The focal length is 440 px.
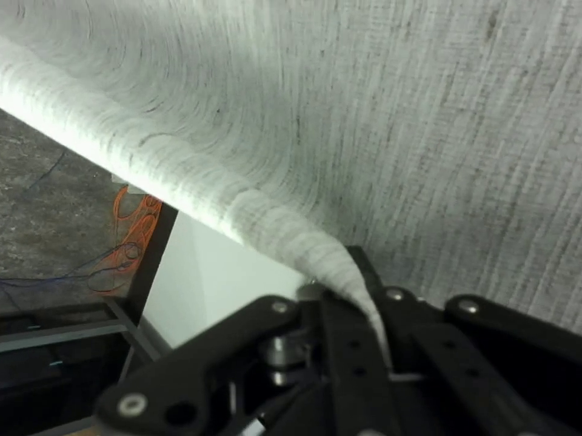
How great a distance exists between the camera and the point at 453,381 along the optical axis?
0.088 metres

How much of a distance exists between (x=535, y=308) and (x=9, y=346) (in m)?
1.977

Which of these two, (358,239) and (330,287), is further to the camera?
(358,239)

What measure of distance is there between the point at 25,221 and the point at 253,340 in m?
1.928

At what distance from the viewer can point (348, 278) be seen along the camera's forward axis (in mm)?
135

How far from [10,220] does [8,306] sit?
0.400m

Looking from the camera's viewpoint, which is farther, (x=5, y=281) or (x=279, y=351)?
(x=5, y=281)

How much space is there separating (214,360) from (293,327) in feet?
0.090

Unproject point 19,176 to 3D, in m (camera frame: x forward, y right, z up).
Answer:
(1.634, -1.044, 0.160)

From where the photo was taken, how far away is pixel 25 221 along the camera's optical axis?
5.632ft

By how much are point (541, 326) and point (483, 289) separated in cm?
5.5

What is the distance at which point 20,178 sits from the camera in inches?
64.48

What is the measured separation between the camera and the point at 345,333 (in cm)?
10.3

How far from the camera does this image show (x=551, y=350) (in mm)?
105

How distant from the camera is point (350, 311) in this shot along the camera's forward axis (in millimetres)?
118

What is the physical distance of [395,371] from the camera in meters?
0.110

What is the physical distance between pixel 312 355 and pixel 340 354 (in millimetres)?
31

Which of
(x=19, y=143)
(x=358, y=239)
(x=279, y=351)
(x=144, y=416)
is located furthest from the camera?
(x=19, y=143)

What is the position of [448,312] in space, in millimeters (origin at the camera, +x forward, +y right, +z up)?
(122, 42, -25)

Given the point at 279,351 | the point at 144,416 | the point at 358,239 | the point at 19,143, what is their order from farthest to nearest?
the point at 19,143, the point at 358,239, the point at 279,351, the point at 144,416

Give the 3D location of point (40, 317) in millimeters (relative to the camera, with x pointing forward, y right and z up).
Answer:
(1932, -1134, -452)

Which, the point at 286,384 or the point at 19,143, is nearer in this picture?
the point at 286,384

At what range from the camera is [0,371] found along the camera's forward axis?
5.351ft
